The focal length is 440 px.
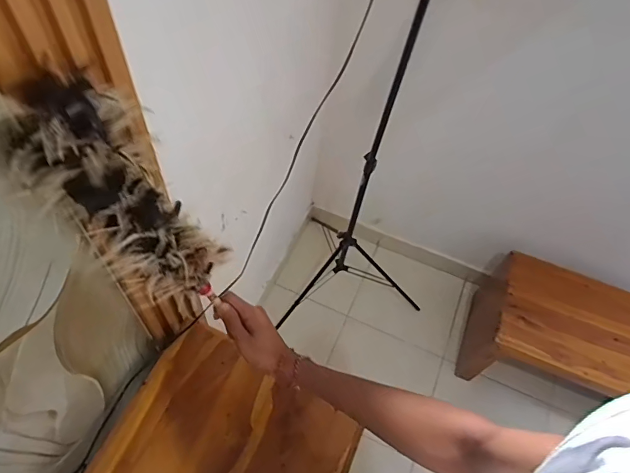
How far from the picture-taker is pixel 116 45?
1.695ft

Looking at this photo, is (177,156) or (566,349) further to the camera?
(566,349)

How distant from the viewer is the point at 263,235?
1.710 meters

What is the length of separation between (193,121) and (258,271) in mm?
844

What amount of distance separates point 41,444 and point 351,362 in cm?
126.5

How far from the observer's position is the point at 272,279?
183.6 centimetres

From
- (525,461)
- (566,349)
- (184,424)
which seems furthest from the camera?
(566,349)

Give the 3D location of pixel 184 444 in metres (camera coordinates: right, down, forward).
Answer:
(-0.255, 0.403, 0.832)

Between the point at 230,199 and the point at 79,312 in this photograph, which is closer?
the point at 79,312

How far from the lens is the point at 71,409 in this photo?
74.2 centimetres

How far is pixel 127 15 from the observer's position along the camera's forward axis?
2.818 feet

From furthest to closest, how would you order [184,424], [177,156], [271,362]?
[177,156] > [184,424] > [271,362]

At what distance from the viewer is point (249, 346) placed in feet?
1.931

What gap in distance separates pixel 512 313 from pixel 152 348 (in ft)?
3.679

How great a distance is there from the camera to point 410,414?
0.539m

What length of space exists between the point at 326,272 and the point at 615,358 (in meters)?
0.966

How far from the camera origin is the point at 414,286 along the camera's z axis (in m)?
1.920

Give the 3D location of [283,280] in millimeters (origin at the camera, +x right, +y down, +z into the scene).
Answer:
(-134, 187, 1849)

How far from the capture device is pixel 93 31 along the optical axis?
1.530ft

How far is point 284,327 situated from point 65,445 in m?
1.057

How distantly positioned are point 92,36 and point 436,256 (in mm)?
1689

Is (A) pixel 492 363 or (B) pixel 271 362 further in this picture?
(A) pixel 492 363

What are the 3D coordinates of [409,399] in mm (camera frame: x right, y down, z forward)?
(115, 200, 550)
